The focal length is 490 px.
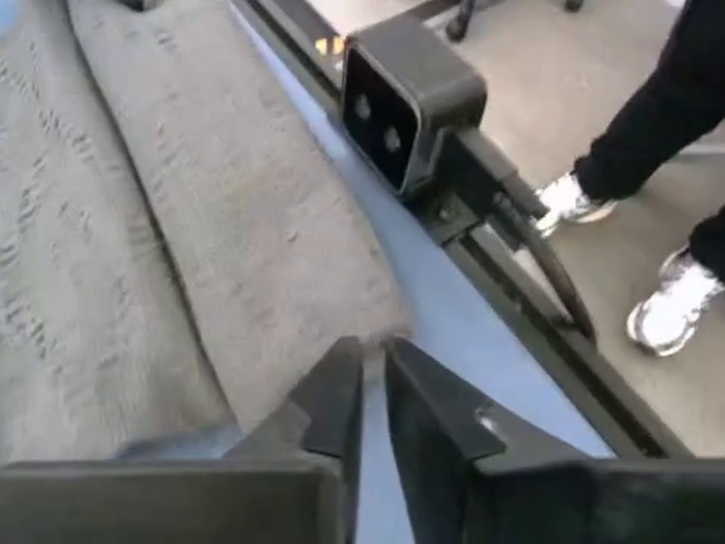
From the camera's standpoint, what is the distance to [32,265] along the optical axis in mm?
165

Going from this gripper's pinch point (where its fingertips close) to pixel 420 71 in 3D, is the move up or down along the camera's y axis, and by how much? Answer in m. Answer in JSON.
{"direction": "up", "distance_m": 0.084}

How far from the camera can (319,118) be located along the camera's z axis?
8.45 inches

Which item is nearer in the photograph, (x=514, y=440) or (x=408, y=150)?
(x=514, y=440)

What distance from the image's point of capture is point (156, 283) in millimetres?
163

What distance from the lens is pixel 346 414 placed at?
0.070m

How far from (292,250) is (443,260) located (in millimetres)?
56

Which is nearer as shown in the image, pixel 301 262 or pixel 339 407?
pixel 339 407

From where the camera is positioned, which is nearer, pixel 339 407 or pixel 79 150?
pixel 339 407

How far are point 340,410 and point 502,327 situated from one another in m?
0.111

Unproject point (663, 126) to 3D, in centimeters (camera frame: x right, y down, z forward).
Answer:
(47.8, -23.2, 81.2)

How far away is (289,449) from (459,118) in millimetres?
128

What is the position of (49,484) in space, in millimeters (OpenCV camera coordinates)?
(-23, 16, 34)

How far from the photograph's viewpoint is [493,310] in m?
0.173

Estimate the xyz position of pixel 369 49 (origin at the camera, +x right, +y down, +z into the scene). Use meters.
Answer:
(0.002, -0.073, 0.162)

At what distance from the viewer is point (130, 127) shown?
0.605 feet

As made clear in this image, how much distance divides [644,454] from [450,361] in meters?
0.063

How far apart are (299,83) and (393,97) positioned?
0.083 metres

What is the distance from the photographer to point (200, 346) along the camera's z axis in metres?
0.156

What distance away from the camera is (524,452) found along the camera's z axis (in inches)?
2.38

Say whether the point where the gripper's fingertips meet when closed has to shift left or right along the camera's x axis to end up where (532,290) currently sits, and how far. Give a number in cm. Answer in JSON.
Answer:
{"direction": "right", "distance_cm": 5.8}

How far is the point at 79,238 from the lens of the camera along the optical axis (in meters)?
0.170

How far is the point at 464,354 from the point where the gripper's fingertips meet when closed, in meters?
0.064

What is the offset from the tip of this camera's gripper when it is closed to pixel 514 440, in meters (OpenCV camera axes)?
(0.017, 0.001, -0.046)

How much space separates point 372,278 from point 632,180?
933 mm
